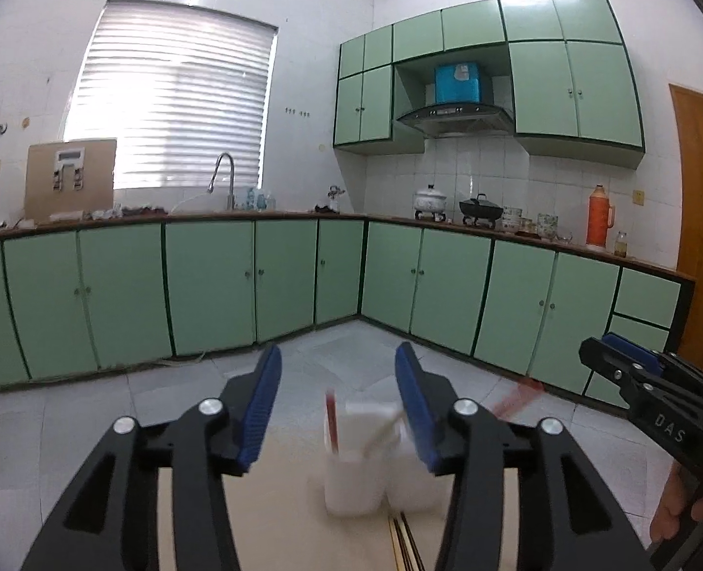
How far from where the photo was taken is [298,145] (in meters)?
2.21

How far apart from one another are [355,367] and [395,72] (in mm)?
2094

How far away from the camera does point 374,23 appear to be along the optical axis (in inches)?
92.47

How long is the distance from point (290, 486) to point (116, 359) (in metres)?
1.36

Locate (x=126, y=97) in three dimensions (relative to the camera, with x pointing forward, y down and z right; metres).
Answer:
(1.209, -1.161, -1.383)

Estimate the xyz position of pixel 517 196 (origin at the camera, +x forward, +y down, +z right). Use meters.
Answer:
(1.821, -0.605, 1.165)

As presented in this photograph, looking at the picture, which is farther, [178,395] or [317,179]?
[317,179]

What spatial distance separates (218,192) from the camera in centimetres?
185.6

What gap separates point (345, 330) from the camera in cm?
209.6

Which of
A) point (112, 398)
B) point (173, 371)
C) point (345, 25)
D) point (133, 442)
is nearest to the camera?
point (133, 442)

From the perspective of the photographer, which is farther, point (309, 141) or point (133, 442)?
point (309, 141)

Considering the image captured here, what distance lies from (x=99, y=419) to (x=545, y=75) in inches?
108.45

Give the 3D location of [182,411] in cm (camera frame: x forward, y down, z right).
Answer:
(105.1, 53.7, -70.3)

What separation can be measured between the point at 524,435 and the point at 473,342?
175.1 cm

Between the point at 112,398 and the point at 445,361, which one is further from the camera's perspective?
the point at 445,361

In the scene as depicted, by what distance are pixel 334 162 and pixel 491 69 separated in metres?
1.55

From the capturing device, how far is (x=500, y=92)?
5.618 feet

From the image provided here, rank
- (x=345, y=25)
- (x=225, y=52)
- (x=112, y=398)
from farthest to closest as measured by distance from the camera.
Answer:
(x=345, y=25) → (x=225, y=52) → (x=112, y=398)

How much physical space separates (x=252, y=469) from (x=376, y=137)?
224.1cm

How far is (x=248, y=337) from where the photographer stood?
164.1cm

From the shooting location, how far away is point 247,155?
6.366 feet

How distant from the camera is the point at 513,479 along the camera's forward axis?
0.32 m

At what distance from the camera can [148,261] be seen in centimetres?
118.1
